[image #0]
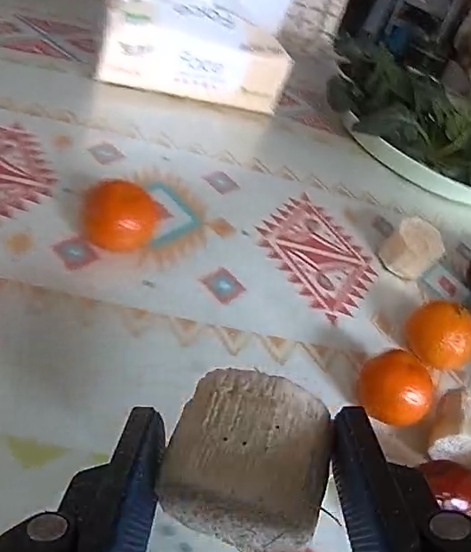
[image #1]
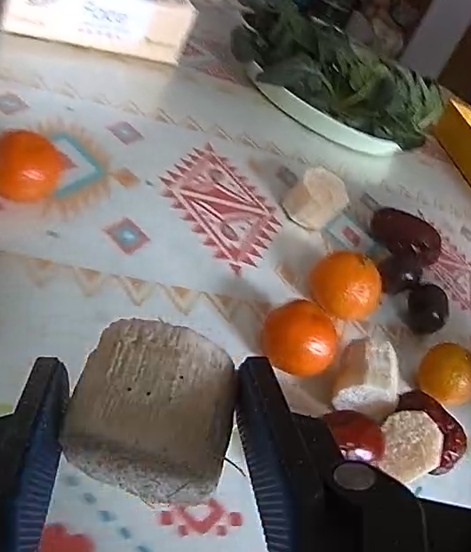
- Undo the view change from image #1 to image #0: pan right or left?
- right
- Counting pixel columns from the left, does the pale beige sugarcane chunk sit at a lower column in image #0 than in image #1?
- no
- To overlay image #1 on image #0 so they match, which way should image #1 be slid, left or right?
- right
